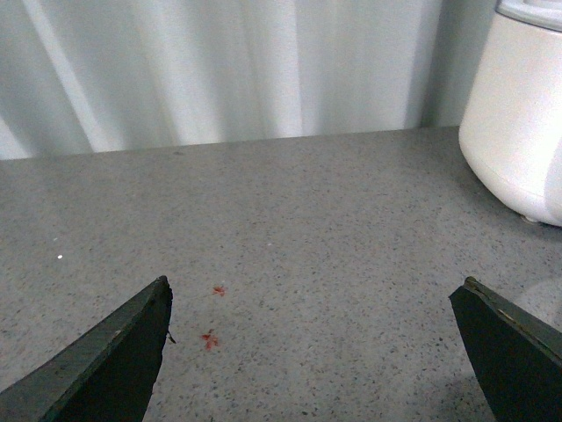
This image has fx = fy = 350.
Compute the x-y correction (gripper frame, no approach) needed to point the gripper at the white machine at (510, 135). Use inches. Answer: Shift 7.6in to the right and 0.9in down.
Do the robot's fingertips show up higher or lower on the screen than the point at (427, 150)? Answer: In the image, the robot's fingertips appear lower than the point at (427, 150).
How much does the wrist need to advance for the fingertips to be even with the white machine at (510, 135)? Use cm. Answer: 22.1cm in the pointing direction.
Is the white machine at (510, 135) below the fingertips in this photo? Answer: No.
